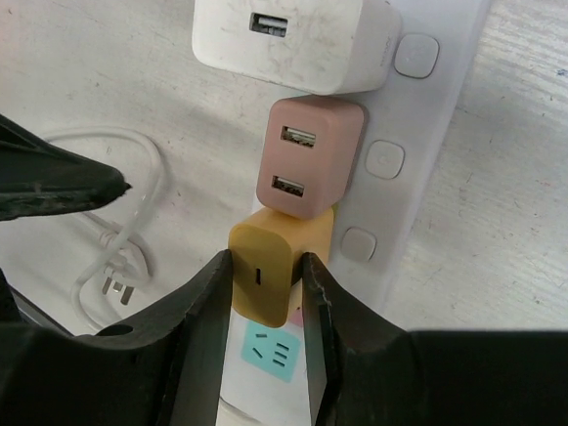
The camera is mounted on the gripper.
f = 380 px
1. Is point (x=305, y=273) or is point (x=361, y=0) the farther one from the camera?
Point (x=305, y=273)
2. Camera-wise, point (x=362, y=299) or point (x=134, y=163), which is closer?
Point (x=362, y=299)
3. If I'm looking through this camera, how far away is point (x=339, y=153) in millimeters?
~136 millimetres
